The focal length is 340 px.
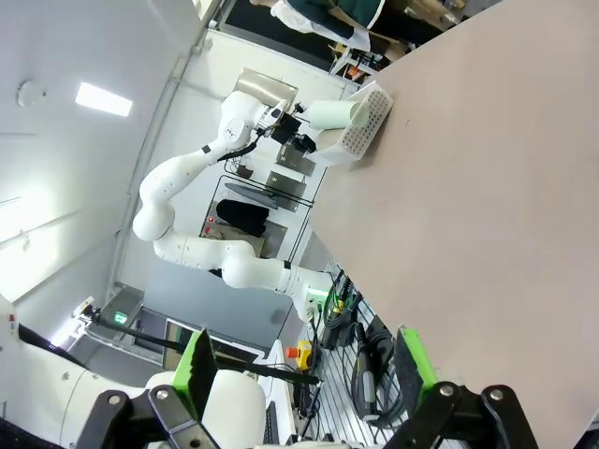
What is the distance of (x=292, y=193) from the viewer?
13.603ft

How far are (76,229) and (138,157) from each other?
1230 millimetres

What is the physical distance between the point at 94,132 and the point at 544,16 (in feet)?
9.407

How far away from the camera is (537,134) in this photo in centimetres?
30.7

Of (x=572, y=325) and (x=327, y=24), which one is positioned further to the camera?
(x=327, y=24)

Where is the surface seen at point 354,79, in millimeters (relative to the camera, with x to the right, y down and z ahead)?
(552, -1626, 3237)

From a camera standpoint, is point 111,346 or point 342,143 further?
point 111,346

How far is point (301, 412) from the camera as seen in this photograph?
37.81 inches

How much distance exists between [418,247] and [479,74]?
30.2 cm

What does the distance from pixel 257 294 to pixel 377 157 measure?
144.08 inches

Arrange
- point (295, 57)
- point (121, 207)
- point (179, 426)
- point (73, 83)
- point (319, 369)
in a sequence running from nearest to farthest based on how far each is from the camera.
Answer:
point (179, 426)
point (319, 369)
point (73, 83)
point (121, 207)
point (295, 57)

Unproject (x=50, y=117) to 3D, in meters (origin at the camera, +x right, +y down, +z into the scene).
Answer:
(-1.601, -0.757, 1.652)

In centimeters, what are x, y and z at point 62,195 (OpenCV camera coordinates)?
(-182.7, -31.3, 213.9)

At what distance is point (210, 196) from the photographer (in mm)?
4019

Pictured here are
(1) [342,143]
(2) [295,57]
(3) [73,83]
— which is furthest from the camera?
(2) [295,57]

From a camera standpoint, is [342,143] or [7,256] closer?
[342,143]

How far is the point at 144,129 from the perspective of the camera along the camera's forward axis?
10.775 feet

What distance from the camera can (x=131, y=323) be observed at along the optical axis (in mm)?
3921

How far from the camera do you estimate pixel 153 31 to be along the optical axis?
96.85 inches

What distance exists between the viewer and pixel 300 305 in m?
1.143

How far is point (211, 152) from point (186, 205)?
3192 millimetres

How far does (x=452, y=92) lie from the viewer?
1.720ft

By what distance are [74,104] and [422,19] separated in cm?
253.1
